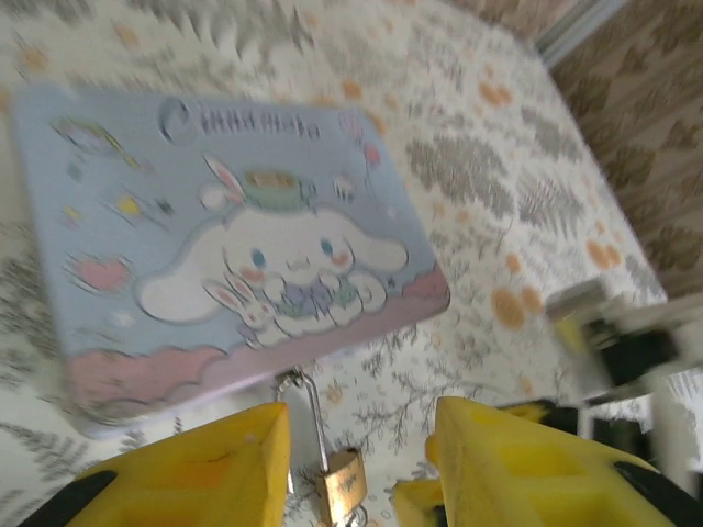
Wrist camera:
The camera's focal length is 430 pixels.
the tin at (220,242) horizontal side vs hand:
left
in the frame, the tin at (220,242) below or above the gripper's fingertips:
above
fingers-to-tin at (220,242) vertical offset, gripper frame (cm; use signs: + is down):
-0.6
